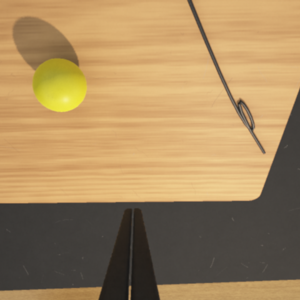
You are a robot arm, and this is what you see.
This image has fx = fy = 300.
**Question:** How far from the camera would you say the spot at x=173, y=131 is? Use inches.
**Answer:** Its depth is about 12.0in.

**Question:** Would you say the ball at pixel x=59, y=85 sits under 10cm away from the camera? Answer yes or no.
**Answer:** no

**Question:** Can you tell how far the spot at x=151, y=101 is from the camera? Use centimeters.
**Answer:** It's roughly 28.0cm from the lens.

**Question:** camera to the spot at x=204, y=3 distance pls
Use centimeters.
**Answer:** I'd estimate 22.1cm.

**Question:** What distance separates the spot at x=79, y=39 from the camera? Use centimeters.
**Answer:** Maybe 23.9cm.

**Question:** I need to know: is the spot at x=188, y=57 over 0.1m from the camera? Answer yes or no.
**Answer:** yes

